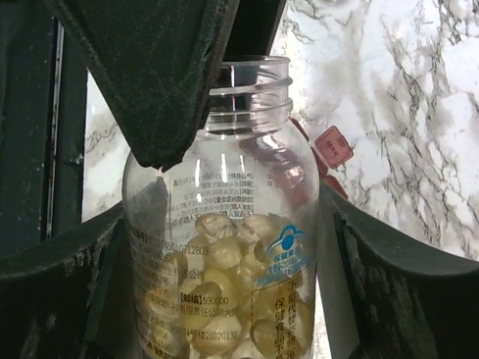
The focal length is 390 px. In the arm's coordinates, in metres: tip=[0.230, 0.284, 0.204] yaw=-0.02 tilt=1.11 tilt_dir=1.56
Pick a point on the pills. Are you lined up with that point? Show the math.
Pills: at (220, 294)
Going straight down, the gripper lands at: (235, 189)
Gap right in the image ≈ -0.001 m
Gap up in the image ≈ -0.031 m
Image right, in the arm's axes = (cos(yaw), sin(yaw)) = (cos(-0.02), sin(-0.02)) = (1.000, -0.020)
Image up, in the arm's axes = (-sin(yaw), cos(yaw)) = (0.020, 1.000)
Move = gap right · image right + gap up · image up = -0.001 · (1.000, -0.020) + (-0.031) · (0.020, 1.000) = (-0.002, -0.031) m
Target = tip + move = (0.230, 0.284) + (-0.002, -0.031) = (0.228, 0.253) m
Distance to move = √((-0.002)² + (-0.031)²) = 0.031 m
Lined up (within 0.02 m)? 0.031 ≥ 0.02, so no
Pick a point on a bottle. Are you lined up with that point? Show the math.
Bottle: at (220, 226)
Going straight down, the gripper lands at: (235, 189)
Gap right in the image ≈ -0.002 m
Gap up in the image ≈ -0.015 m
Image right, in the arm's axes = (cos(yaw), sin(yaw)) = (cos(-0.02), sin(-0.02)) = (1.000, -0.020)
Image up, in the arm's axes = (-sin(yaw), cos(yaw)) = (0.020, 1.000)
Move = gap right · image right + gap up · image up = -0.002 · (1.000, -0.020) + (-0.015) · (0.020, 1.000) = (-0.002, -0.015) m
Target = tip + move = (0.230, 0.284) + (-0.002, -0.015) = (0.228, 0.269) m
Distance to move = √((-0.002)² + (-0.015)²) = 0.015 m
Lined up (within 0.02 m)? 0.015 < 0.02, so yes
